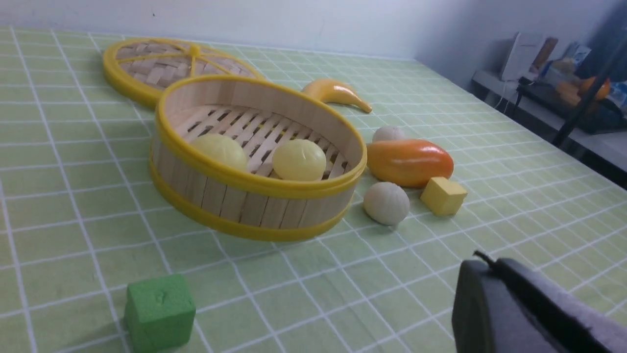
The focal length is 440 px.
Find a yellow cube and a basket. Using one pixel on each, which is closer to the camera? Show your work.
Yellow cube: pixel (443, 195), depth ≈ 52.9 cm
Basket: pixel (254, 206), depth ≈ 38.5 cm
Comparison: 38.5 < 52.9
Closer: basket
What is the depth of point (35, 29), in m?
0.62
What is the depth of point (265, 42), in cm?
86.6
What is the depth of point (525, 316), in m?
0.09
